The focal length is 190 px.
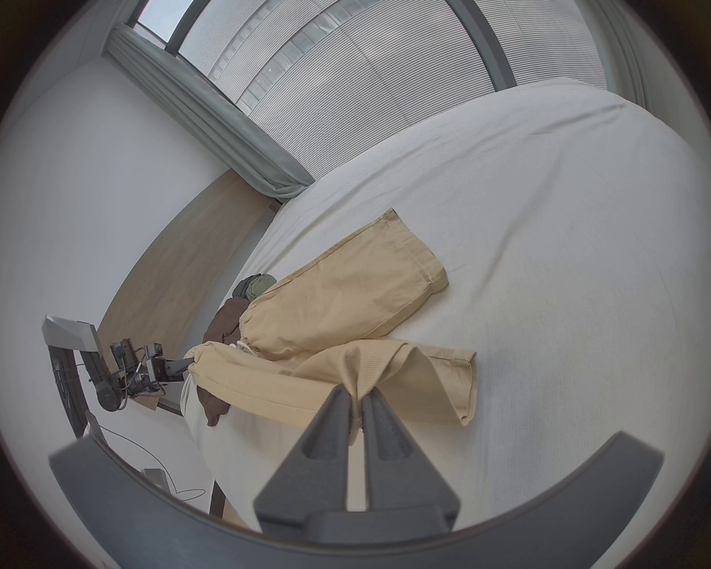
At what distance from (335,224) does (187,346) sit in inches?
35.49

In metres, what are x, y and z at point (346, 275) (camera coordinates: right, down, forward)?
(-0.015, -0.017, 0.328)

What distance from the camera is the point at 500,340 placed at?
0.15 m

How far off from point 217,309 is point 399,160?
1.07 metres

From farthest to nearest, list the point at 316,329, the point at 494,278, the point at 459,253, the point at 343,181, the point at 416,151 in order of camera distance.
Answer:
the point at 343,181 → the point at 416,151 → the point at 316,329 → the point at 459,253 → the point at 494,278

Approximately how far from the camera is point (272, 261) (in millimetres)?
666

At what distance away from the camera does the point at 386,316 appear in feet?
0.77

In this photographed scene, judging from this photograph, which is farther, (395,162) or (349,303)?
(395,162)

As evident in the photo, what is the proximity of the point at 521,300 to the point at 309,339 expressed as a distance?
0.899ft

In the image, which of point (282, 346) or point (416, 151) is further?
point (416, 151)

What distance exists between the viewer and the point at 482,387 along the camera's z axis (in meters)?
0.14

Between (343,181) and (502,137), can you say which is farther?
(343,181)

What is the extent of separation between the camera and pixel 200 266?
33.15 inches

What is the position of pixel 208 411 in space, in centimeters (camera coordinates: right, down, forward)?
(-37.8, 32.8, 36.3)

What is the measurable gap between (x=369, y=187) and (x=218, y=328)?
63.6 centimetres

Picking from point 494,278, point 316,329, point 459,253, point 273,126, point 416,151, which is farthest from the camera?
point 273,126

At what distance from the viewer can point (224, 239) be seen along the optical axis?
3.181 ft

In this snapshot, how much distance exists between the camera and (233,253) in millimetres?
999

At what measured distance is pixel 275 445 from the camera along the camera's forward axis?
23.0 cm

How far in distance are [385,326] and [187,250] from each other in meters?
1.10

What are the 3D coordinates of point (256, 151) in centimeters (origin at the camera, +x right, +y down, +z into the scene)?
(-62.0, -83.7, 97.3)

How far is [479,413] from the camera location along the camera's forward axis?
0.422 feet

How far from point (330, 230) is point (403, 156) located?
1.147 ft
